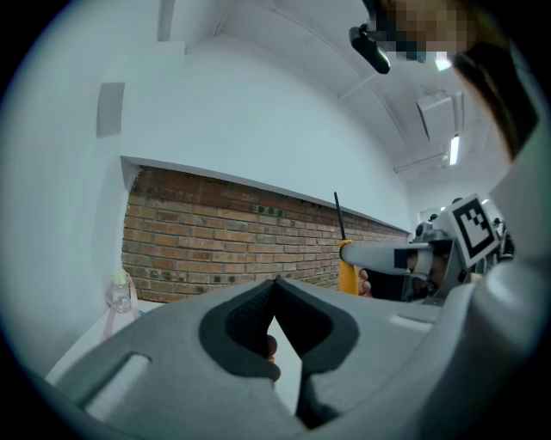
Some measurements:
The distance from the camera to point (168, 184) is 54.6 centimetres.
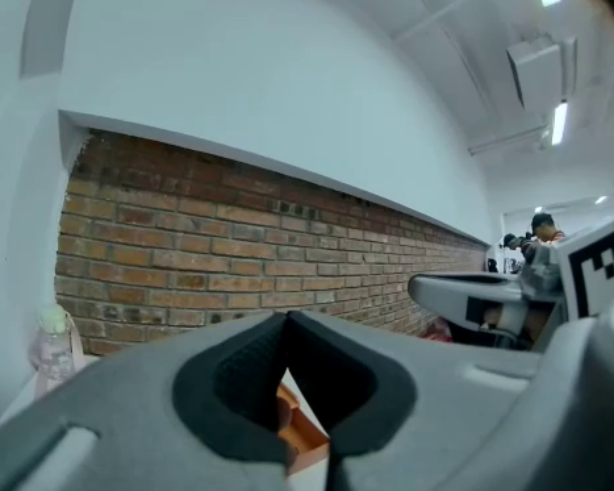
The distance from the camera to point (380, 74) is 98.7 centimetres.
